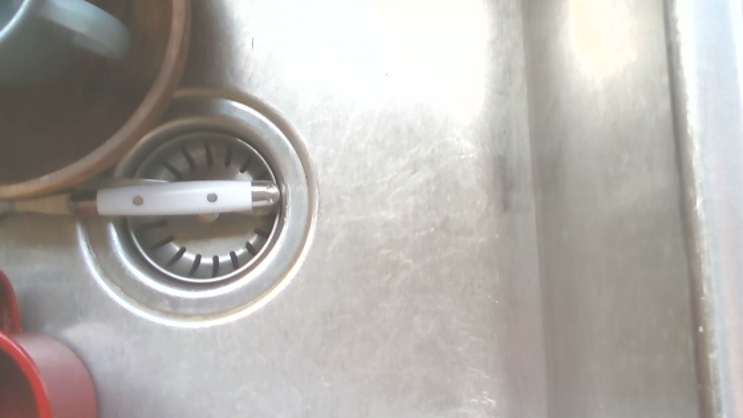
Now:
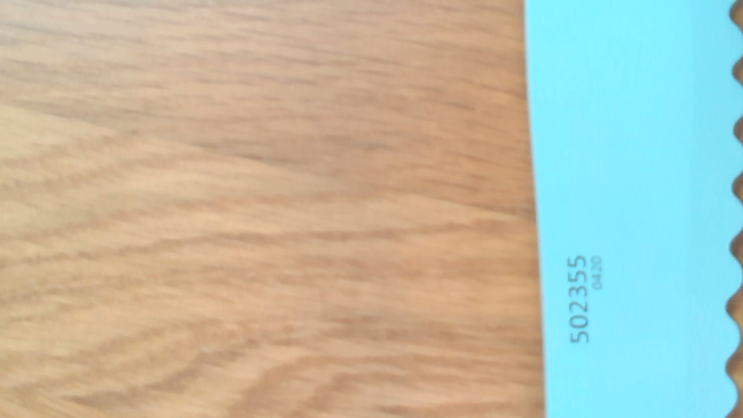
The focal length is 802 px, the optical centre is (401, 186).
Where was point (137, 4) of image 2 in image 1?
out of view
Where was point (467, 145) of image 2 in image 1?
out of view
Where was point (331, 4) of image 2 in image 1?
out of view
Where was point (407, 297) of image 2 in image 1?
out of view
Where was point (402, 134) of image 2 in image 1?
out of view
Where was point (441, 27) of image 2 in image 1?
out of view
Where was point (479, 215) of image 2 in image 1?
out of view
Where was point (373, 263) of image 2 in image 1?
out of view
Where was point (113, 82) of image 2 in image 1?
out of view
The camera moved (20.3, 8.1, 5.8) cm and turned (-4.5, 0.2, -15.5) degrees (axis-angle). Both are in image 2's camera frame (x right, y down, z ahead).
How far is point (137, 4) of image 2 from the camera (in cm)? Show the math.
In image 1: out of view, so can't triangulate
Estimated depth ≈ 13.8 cm
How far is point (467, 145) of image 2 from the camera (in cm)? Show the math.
In image 1: out of view, so can't triangulate
Estimated depth ≈ 13.7 cm
